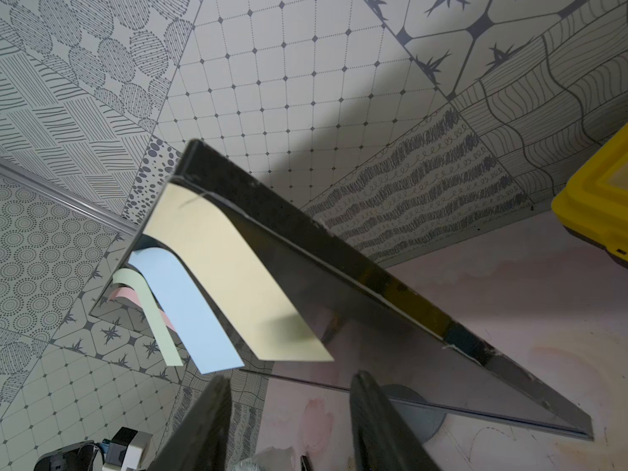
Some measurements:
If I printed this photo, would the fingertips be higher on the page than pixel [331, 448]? yes
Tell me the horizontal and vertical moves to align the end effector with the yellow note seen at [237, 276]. 0.020 m left, 0.025 m up
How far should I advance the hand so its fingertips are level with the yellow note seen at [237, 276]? 0.025 m
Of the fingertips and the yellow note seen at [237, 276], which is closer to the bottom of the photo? the fingertips
